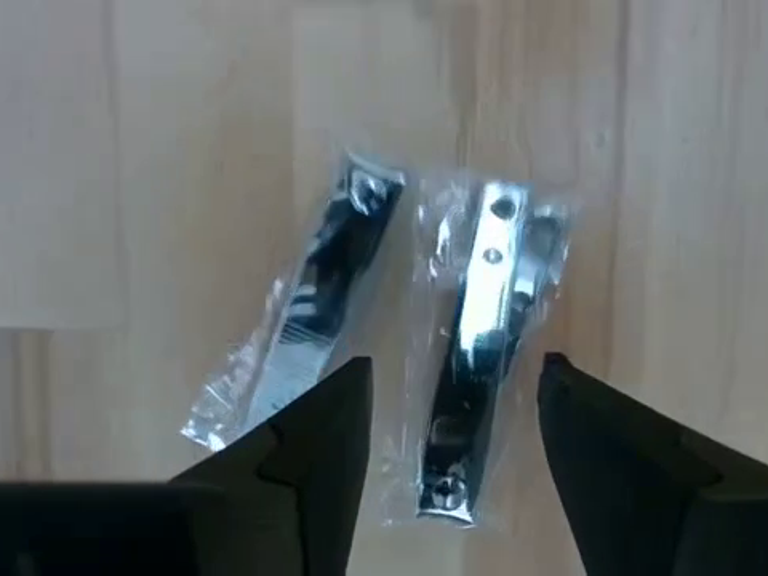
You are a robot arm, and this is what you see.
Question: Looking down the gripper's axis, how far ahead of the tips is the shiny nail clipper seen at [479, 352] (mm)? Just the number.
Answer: 16

